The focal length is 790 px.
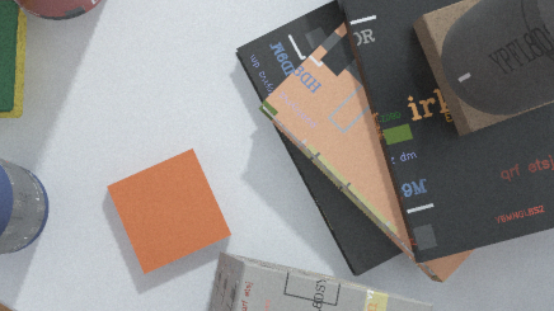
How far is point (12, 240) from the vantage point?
1.327ft

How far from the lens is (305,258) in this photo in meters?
0.489

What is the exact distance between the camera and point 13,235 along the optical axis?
0.398 meters

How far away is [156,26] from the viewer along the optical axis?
49.3 centimetres

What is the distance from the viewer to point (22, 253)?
469mm

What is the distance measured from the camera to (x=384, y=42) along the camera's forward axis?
0.464m

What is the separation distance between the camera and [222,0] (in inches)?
19.65

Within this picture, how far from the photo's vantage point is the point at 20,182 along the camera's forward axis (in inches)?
15.79
